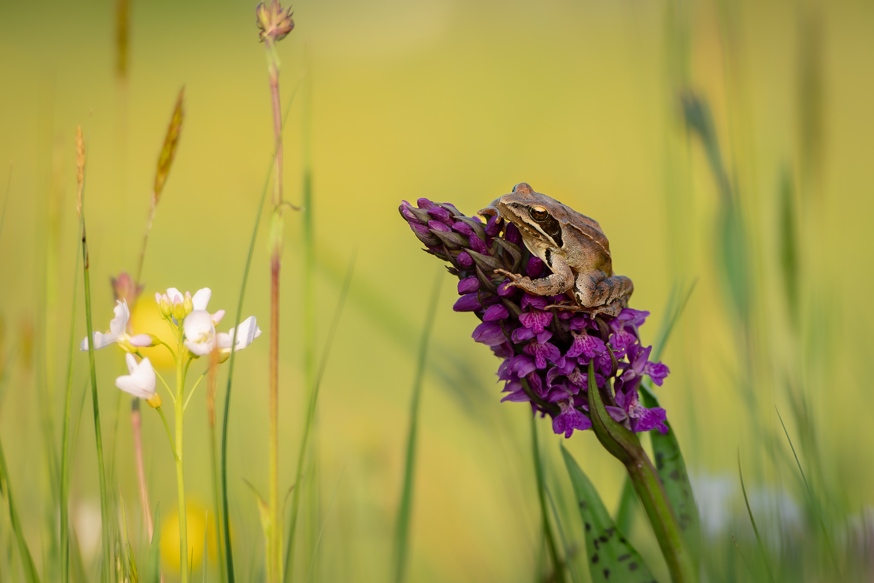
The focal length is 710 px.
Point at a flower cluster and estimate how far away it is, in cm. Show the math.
Pixel: (540, 324)
Opposite edges: (404, 201), (666, 432)
Span in pixels = sqrt((666 - 404)^2 + (432 - 201)^2) = 349 px
Real span: about 7.5 cm
Distance from the camera = focal length * real span / span in pixels = 710 * 7.5 / 349 = 15.3 cm
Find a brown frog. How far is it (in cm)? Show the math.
Pixel: (564, 251)
Opposite edges: (506, 195), (621, 309)
Span in pixels = sqrt((621 - 506)^2 + (309 - 195)^2) = 162 px
Real span: about 3.8 cm
Distance from the camera = focal length * real span / span in pixels = 710 * 3.8 / 162 = 16.7 cm
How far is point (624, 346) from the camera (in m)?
0.15
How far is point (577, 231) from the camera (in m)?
0.17
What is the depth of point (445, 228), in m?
0.15
